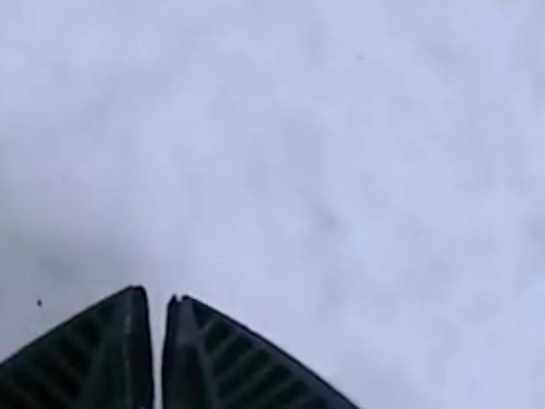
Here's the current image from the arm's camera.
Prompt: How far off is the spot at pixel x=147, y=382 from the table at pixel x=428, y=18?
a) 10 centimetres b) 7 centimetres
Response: b) 7 centimetres

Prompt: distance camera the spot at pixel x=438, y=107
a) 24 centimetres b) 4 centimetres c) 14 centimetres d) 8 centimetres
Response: c) 14 centimetres

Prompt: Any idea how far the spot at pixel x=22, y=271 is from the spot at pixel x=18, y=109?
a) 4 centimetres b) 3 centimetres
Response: b) 3 centimetres

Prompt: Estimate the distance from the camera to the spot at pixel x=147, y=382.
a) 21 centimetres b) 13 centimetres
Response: b) 13 centimetres

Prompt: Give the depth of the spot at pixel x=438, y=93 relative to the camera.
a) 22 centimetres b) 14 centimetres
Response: b) 14 centimetres

